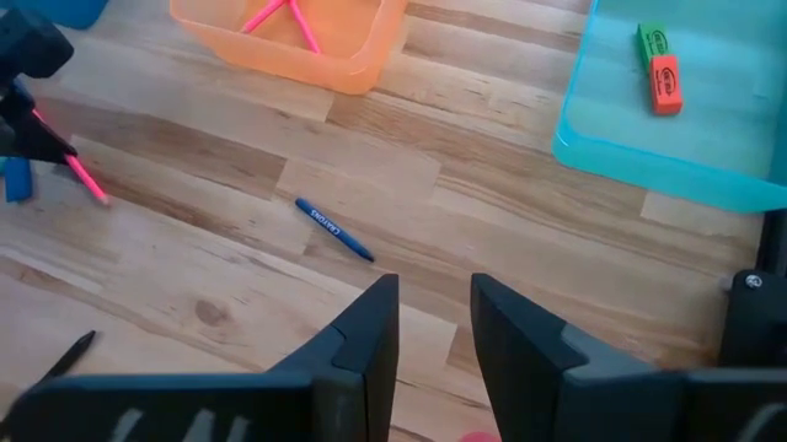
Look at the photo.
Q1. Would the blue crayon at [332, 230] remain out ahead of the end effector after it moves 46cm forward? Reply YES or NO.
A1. NO

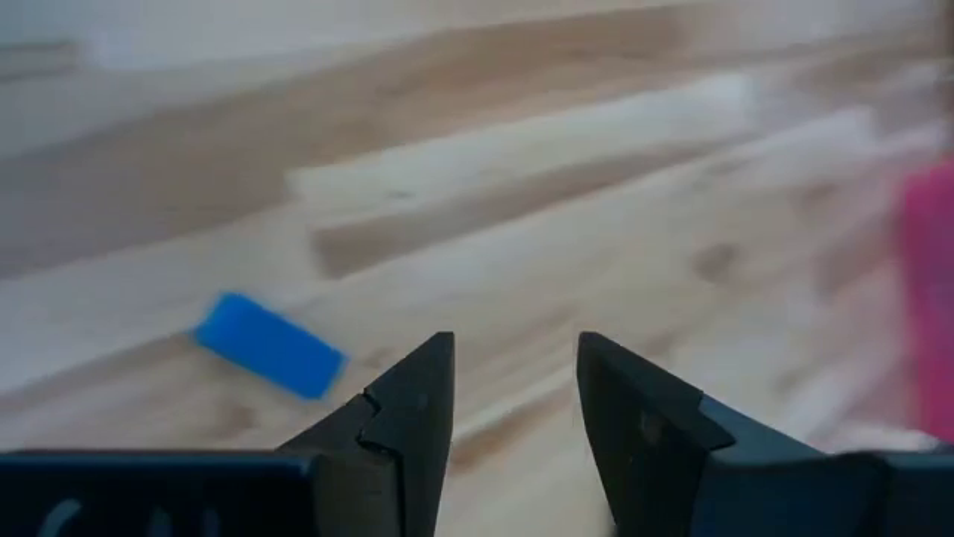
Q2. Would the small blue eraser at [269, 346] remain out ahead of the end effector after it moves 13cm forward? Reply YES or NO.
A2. NO

